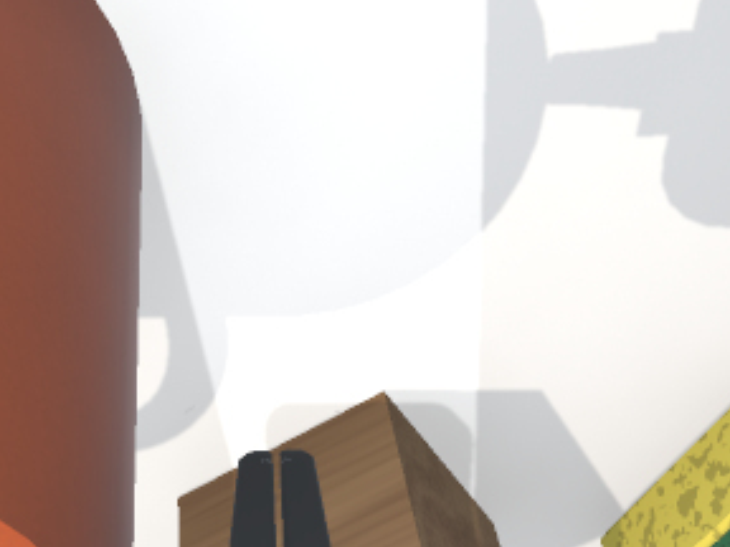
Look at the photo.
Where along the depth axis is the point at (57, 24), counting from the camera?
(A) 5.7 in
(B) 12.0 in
A
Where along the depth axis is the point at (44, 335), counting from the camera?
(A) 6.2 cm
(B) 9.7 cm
B
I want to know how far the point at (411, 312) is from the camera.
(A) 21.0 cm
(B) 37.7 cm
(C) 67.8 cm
A
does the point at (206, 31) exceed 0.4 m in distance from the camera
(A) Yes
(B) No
B
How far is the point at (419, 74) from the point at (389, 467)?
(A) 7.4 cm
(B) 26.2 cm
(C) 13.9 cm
A
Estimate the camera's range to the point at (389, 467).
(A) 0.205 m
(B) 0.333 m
A
